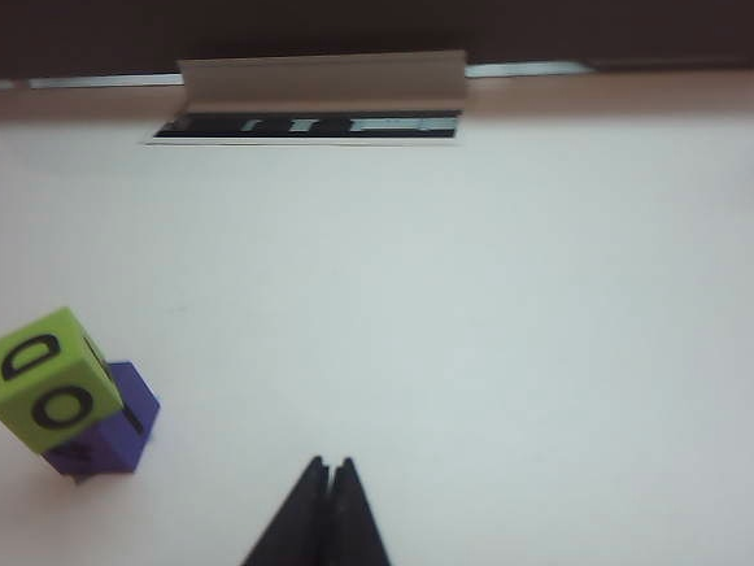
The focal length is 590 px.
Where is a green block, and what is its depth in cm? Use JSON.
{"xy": [48, 383], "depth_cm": 31.5}
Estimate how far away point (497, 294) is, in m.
0.446
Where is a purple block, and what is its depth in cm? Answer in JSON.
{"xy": [109, 448], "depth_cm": 35.2}
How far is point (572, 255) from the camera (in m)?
0.466
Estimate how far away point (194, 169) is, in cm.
65.3
